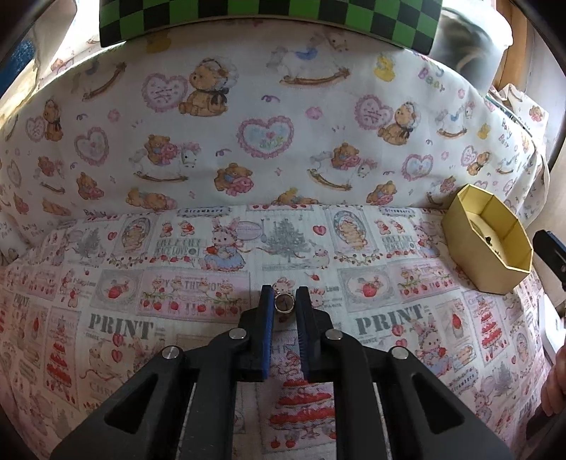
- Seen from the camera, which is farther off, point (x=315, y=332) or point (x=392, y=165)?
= point (x=392, y=165)
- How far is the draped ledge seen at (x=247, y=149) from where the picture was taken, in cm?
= 13.4
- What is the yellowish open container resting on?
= The printed cloth
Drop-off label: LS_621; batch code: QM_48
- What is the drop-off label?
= LS_621
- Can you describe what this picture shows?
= A black gripper reaches over a surface covered in cloth printed with strawberries and cartoon figures, with a raised ledge draped in teddy-bear fabric behind it and an open yellowish container on the right.
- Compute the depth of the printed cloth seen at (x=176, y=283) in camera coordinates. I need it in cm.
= 12.2
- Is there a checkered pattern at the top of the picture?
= Yes, there is a green and black checkered pattern along the top edge.
